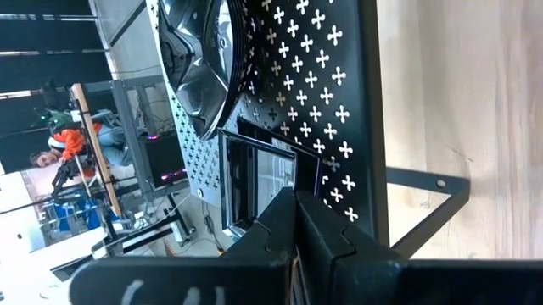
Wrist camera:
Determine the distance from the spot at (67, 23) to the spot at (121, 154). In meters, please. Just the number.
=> 2.13
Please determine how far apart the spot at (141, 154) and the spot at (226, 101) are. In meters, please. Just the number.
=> 2.62
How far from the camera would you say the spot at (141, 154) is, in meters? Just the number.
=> 2.49
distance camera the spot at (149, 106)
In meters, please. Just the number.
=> 2.79
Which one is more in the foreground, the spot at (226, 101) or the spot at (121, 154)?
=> spot at (226, 101)
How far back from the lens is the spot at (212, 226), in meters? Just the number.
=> 2.89
